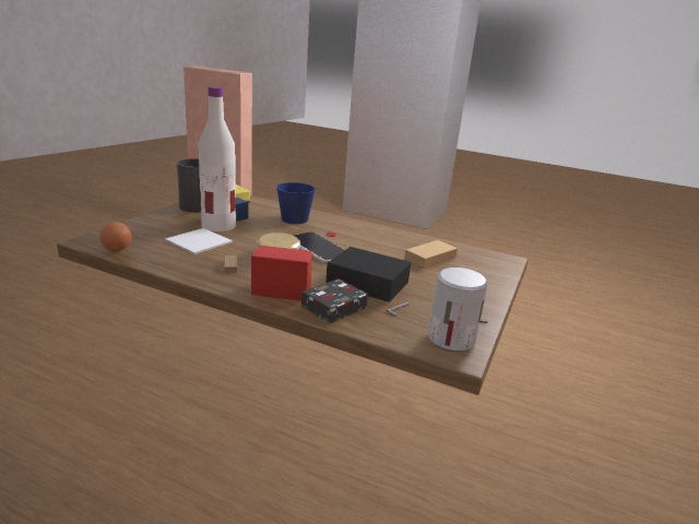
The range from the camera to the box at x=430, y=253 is 107.0 cm.
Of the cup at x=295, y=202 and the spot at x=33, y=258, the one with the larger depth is the spot at x=33, y=258.
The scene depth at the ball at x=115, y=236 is 97.9 cm.
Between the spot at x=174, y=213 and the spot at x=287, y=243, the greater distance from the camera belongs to the spot at x=174, y=213.
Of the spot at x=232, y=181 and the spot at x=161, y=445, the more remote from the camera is the spot at x=161, y=445.
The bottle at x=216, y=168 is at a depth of 109.2 cm.
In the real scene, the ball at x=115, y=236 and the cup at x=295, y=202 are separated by 39.6 cm, point to point.
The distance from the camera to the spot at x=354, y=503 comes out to 124.0 cm.
